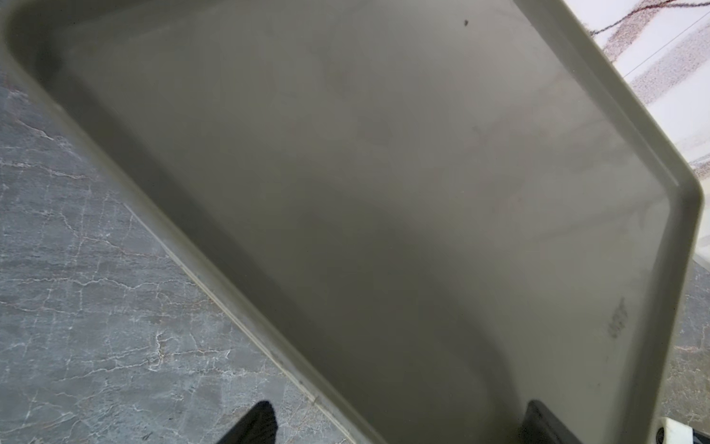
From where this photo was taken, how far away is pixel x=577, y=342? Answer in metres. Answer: 0.109 metres.
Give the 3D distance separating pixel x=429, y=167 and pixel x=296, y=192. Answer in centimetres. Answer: 4.9 centimetres.
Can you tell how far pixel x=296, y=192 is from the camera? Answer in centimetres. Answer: 9.6 centimetres.
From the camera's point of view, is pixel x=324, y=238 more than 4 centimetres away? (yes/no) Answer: Yes.
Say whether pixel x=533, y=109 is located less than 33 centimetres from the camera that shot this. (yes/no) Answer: Yes.
